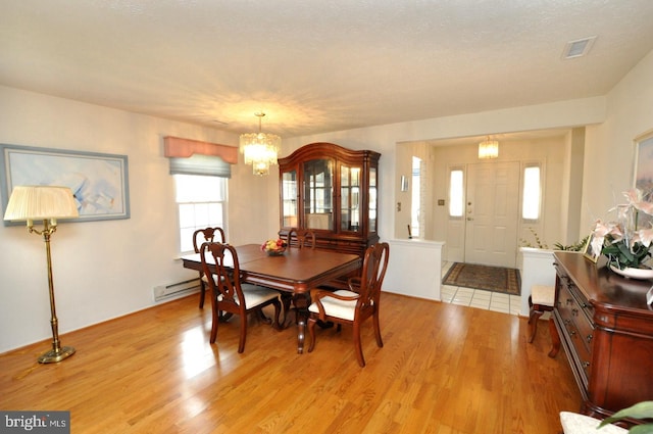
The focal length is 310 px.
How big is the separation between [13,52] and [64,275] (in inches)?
78.3

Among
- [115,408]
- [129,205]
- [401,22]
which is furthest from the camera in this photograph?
[129,205]

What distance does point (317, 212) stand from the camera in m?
4.33

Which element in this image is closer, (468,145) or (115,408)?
(115,408)

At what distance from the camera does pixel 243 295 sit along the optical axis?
2.67m

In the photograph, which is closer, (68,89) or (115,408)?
(115,408)

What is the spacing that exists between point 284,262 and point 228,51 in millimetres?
1792

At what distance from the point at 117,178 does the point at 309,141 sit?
2.57 metres

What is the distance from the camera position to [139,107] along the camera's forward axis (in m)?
3.22

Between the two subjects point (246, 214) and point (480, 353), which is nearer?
point (480, 353)

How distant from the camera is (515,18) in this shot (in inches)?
64.9

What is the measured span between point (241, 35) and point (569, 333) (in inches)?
109

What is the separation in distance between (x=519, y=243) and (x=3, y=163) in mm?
6912

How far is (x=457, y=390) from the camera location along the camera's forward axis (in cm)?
216

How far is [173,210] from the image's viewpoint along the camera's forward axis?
3.90m

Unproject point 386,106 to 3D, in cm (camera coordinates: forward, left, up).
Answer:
(324, -63, 116)

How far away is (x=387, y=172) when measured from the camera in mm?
4164

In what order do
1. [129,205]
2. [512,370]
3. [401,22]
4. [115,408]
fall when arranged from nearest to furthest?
1. [401,22]
2. [115,408]
3. [512,370]
4. [129,205]

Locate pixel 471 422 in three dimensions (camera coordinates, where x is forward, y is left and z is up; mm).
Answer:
(1868, -885, -1248)

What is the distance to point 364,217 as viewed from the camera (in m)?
3.95

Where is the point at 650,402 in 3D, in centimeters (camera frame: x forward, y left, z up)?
(62, -65, -38)

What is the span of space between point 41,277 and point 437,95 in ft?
13.4

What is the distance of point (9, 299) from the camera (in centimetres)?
269
